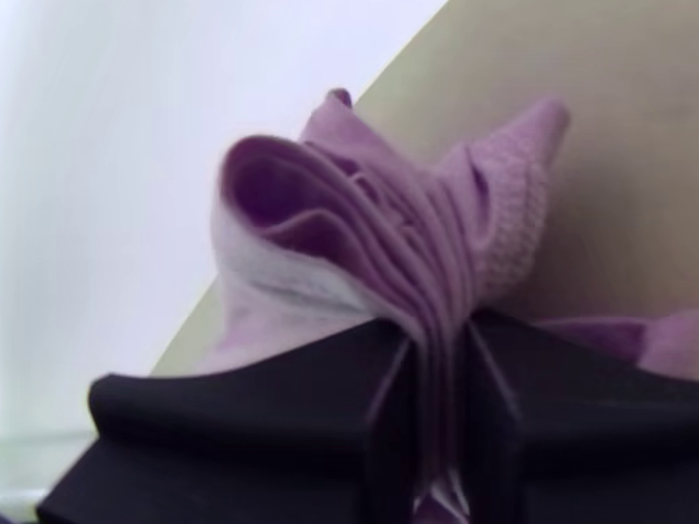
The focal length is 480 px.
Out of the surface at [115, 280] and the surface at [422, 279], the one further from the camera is the surface at [115, 280].
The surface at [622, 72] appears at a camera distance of 10.8 centimetres.
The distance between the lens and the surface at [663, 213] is 10.3 centimetres.
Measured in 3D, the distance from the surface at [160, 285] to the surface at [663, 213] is 37.8 centimetres.
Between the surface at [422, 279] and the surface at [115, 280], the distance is 38.2 centimetres.
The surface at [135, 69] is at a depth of 23.1 centimetres.
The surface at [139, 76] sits 23.7 centimetres from the camera.
